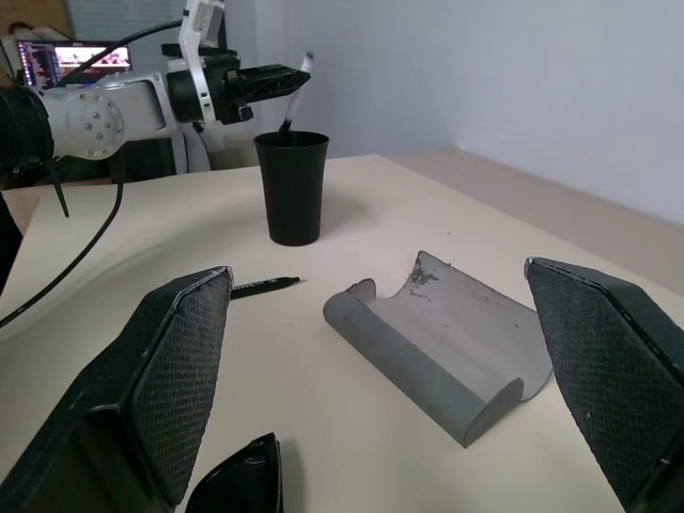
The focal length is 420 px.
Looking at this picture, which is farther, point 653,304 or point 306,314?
point 306,314

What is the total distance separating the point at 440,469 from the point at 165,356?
22.2cm

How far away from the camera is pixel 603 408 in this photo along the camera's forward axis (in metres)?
0.072

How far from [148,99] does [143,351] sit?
0.380 metres

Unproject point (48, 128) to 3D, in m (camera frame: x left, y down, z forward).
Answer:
(0.231, -0.101, 0.334)

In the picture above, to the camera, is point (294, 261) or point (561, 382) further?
point (294, 261)

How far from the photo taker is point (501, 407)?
0.267m

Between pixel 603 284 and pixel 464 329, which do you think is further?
pixel 464 329

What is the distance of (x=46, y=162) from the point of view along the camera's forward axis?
344 millimetres

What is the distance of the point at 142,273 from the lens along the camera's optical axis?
424mm

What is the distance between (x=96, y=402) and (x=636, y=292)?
0.087m

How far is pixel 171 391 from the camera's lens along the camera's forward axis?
2.63 inches

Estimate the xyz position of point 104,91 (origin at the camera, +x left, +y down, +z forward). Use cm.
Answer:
(20.0, -14.0, 35.7)

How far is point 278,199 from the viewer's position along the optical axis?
0.457 m

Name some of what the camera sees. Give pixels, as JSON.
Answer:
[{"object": "white marker", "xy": [295, 94]}]

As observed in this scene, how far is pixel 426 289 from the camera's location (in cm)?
39.1

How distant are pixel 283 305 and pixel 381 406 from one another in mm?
140

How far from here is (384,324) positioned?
0.310 meters
